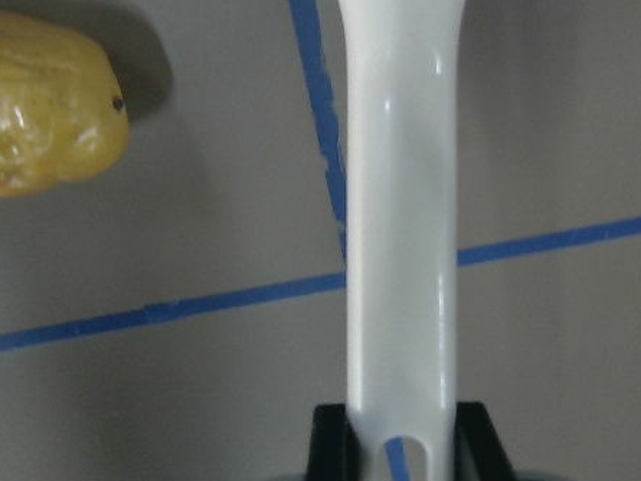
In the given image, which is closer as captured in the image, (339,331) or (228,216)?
(228,216)

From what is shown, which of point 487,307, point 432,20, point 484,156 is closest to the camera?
point 432,20

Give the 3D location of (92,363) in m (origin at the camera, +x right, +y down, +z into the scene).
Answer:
(-0.116, 0.062, 0.349)

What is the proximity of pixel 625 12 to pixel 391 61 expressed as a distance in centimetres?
16.9

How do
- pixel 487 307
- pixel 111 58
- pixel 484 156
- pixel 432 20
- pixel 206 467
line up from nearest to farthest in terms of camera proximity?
1. pixel 432 20
2. pixel 111 58
3. pixel 484 156
4. pixel 487 307
5. pixel 206 467

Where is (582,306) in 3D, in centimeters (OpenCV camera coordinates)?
(13.3, 3.3, 33.5)

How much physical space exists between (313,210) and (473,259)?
0.081m

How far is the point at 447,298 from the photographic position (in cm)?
14.1

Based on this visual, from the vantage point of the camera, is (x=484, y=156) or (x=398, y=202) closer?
(x=398, y=202)

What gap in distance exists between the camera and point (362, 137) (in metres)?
0.137

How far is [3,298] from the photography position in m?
0.324

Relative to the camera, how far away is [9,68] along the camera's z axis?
0.220 meters

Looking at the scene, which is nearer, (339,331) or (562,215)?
(562,215)

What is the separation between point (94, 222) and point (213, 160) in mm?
63

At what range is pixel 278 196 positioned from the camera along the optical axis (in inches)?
11.66

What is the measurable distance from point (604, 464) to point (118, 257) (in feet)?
1.016

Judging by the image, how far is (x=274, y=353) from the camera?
1.144 ft

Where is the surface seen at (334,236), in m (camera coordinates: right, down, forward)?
(0.007, -0.002, 0.309)

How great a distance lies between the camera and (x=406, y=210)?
137 millimetres

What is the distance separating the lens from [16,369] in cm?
35.0

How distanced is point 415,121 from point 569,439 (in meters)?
0.321

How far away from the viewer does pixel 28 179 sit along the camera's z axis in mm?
242

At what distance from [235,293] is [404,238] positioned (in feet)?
0.651
